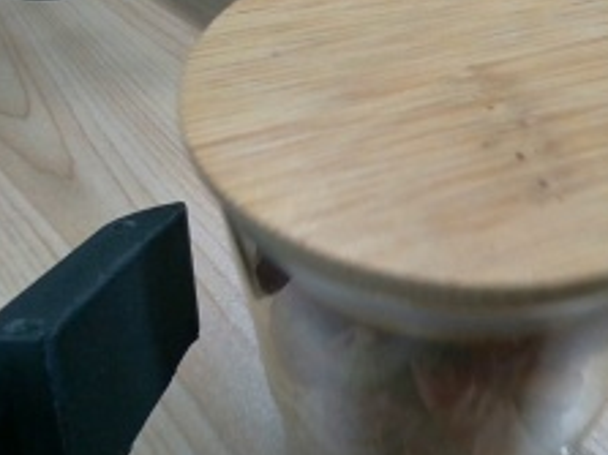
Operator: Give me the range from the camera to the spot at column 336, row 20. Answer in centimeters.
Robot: 8 centimeters
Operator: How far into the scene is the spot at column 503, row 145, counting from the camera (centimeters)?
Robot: 6 centimeters
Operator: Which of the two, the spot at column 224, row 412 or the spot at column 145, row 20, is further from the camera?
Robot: The spot at column 145, row 20
